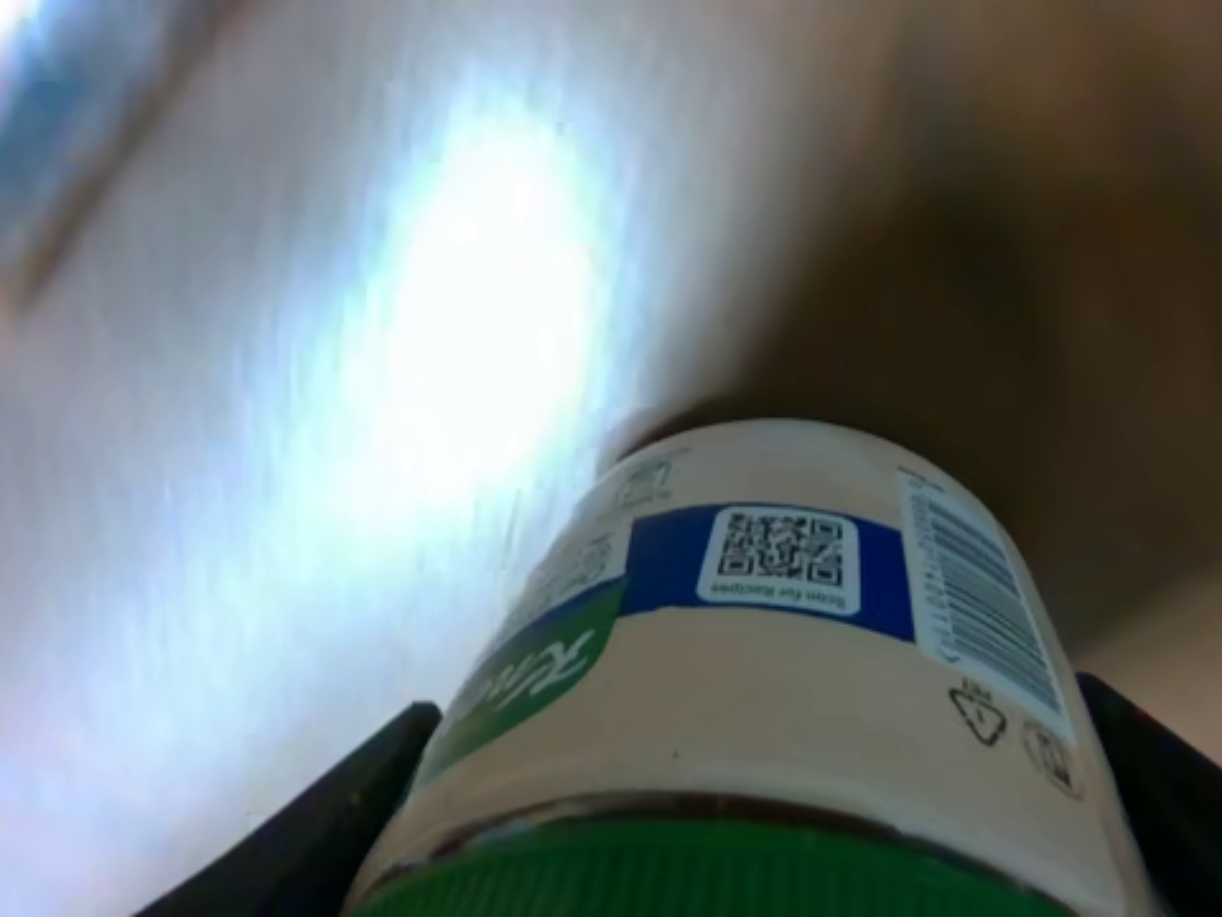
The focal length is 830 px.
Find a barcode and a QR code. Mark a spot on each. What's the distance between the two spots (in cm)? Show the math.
Barcode: pixel (989, 635), depth ≈ 7.4 cm
QR code: pixel (780, 546), depth ≈ 7.6 cm
Offset across the image ≈ 2.0 cm
Depth offset = 7.6 − 7.4 = 0.2 cm
Straight-line distance = √(offset across the image² + depth offset²) = √(2.0² + 0.2²) = 2.0 cm
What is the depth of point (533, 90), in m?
0.087
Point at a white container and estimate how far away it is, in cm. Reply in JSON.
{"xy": [775, 645], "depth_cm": 6.5}
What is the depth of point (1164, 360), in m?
0.093
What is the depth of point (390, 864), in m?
0.060
